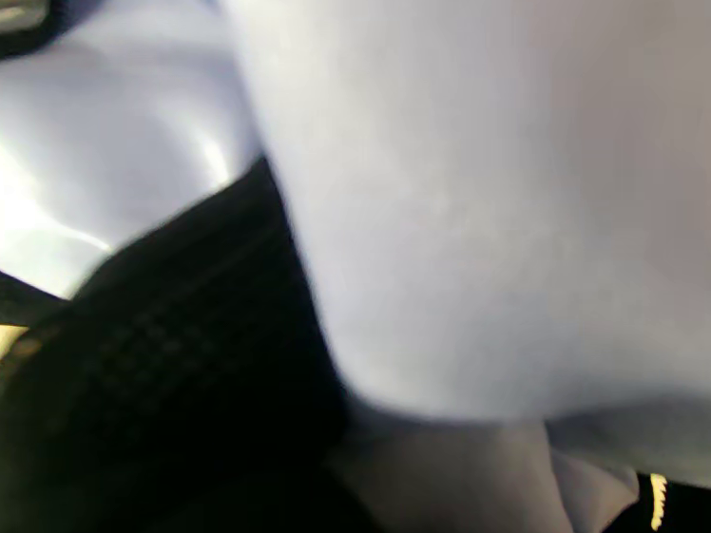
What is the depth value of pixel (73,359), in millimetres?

57 mm

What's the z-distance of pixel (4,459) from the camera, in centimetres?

5.4 cm

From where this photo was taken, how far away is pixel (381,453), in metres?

0.069 m

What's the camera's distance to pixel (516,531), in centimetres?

6.5 cm

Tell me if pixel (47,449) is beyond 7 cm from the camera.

No

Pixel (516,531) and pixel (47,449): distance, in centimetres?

5.4 cm

